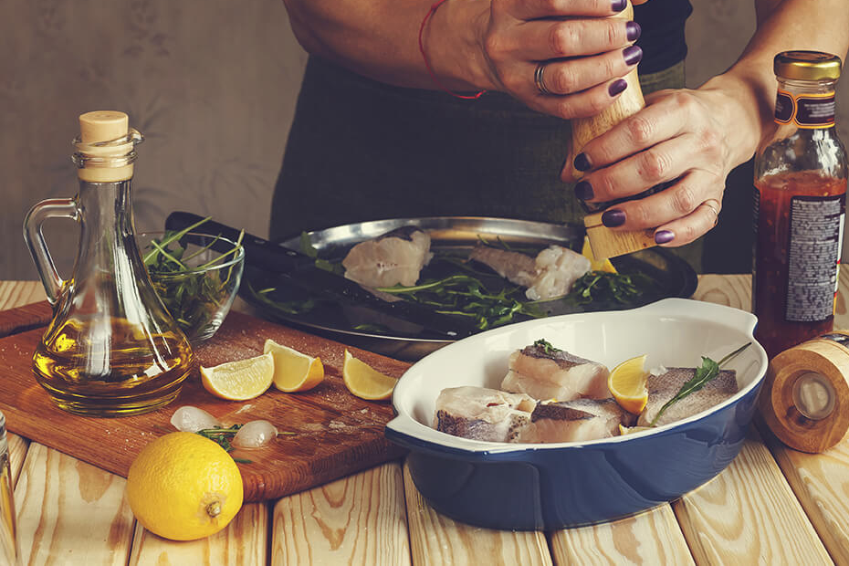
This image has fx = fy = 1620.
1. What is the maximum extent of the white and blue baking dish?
23 cm
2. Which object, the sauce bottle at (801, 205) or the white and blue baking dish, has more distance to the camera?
the sauce bottle
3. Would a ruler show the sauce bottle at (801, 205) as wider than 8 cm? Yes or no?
no
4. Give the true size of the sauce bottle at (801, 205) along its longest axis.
22 cm
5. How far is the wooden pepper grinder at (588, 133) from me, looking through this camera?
128 cm
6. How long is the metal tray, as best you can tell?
40 cm
